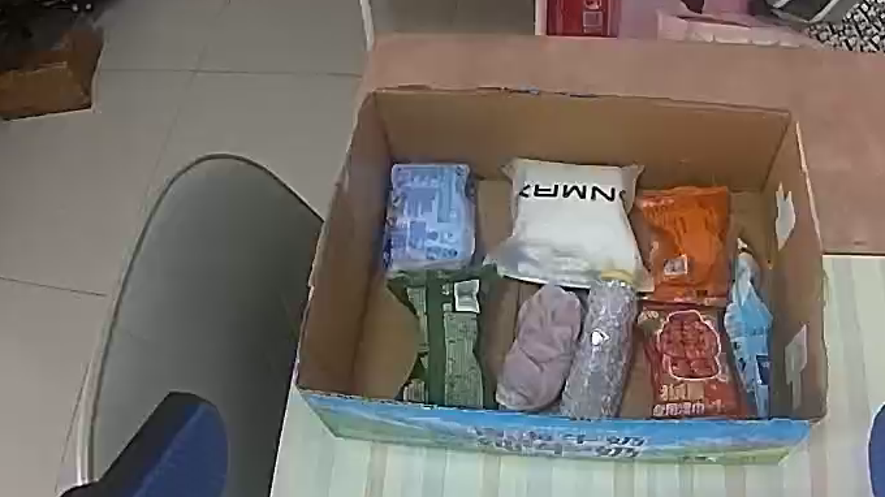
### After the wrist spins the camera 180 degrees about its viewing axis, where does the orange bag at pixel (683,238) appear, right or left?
Left.

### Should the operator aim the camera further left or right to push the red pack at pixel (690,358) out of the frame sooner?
Left.

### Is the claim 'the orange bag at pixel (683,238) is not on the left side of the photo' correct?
Yes.

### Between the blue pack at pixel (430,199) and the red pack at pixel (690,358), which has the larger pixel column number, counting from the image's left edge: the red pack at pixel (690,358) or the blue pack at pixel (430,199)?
The red pack.

